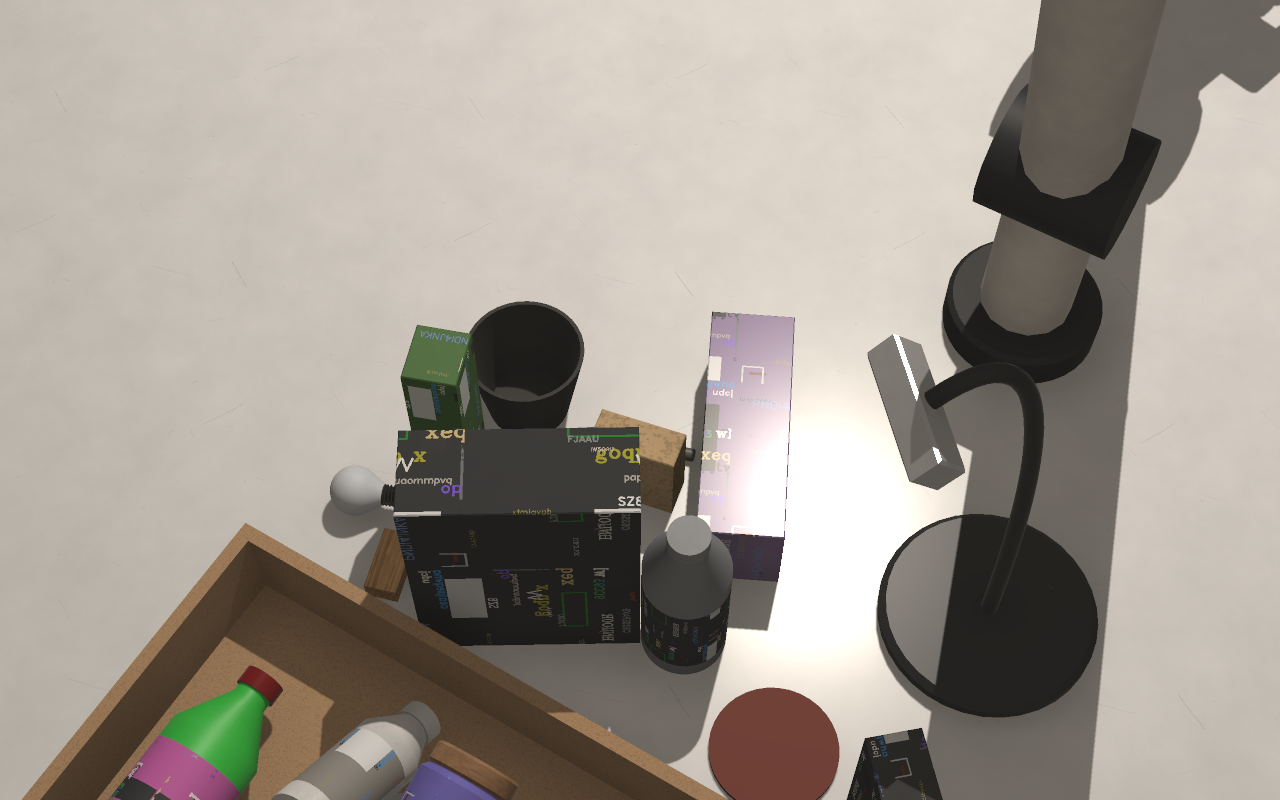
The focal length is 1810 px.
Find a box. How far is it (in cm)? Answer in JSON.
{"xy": [748, 439], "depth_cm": 134.1}
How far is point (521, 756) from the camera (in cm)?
128.4
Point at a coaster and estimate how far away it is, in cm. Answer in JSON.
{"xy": [773, 747], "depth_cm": 128.7}
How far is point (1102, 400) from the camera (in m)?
1.445
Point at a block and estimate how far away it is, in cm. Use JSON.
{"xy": [387, 568], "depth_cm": 134.7}
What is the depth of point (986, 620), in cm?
132.4
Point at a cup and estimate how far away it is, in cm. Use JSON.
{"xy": [527, 364], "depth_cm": 144.9}
